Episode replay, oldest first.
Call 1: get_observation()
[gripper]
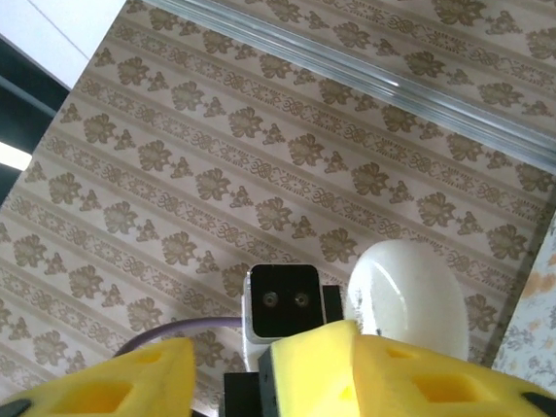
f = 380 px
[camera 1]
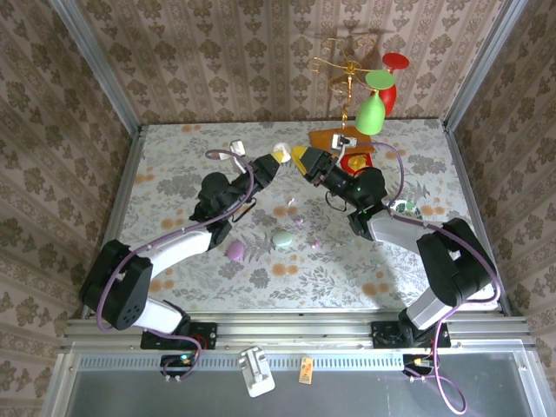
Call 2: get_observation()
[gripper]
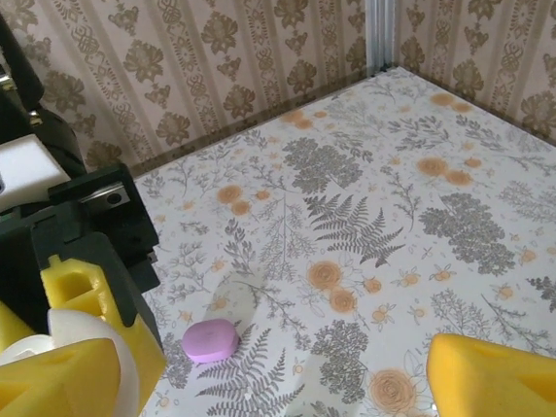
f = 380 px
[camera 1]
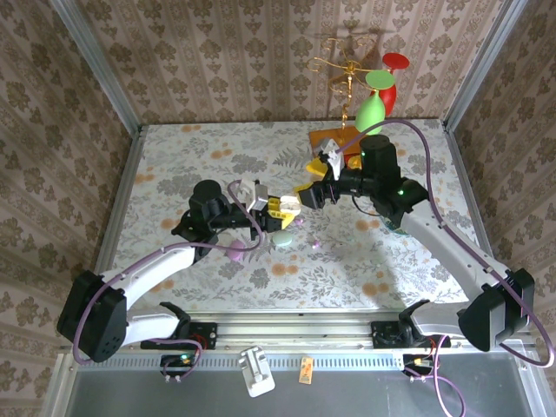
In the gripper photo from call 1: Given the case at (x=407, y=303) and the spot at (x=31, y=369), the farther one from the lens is the spot at (x=31, y=369).
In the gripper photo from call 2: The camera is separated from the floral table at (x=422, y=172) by 21.7 inches.
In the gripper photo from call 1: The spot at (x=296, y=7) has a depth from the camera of 27.6 inches.
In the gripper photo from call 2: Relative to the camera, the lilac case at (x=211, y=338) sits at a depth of 15.8 inches.
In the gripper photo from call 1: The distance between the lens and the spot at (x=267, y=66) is 31.1 inches.
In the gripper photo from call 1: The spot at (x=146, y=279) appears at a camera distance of 28.7 inches.
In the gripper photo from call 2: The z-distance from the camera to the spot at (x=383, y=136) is 24.7 inches.
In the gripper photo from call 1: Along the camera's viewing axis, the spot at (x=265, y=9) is 29.5 inches out.
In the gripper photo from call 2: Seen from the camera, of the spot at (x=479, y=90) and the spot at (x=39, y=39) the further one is the spot at (x=479, y=90).
